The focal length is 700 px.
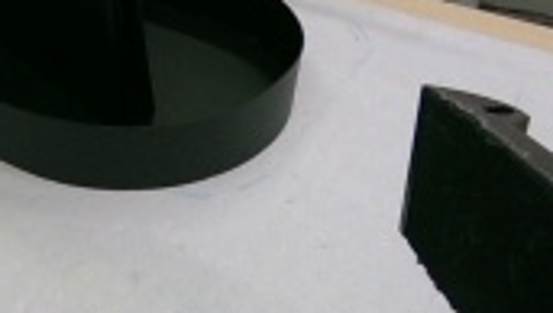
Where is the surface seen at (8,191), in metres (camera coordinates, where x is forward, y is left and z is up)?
(0.250, 0.100, -0.013)

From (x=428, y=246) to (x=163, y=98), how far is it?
0.703ft

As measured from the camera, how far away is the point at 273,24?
345 mm

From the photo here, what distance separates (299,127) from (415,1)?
167mm

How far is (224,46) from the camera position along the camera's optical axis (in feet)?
1.168

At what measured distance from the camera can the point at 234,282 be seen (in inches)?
9.07

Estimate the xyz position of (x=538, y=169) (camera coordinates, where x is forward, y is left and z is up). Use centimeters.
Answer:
(9.2, -3.1, -0.2)

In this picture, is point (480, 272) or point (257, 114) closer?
point (480, 272)

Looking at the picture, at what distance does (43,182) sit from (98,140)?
3.2 cm

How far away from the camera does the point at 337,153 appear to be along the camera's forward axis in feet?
0.975

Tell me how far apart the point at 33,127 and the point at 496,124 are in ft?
0.606

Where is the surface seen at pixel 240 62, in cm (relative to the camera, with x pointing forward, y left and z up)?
(34.6, 1.8, 4.5)

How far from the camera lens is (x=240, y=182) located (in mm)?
273

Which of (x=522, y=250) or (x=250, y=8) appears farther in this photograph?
(x=250, y=8)

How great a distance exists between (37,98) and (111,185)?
7.3 cm

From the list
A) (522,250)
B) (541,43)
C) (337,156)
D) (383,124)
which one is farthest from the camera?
(541,43)

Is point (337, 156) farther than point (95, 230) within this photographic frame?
Yes

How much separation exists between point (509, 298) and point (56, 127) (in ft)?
0.605

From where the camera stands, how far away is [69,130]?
0.244m

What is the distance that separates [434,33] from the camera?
1.308 feet

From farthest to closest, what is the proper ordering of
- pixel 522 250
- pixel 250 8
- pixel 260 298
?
pixel 250 8, pixel 260 298, pixel 522 250

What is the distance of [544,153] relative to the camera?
0.099m

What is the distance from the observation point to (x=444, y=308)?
23.6 cm
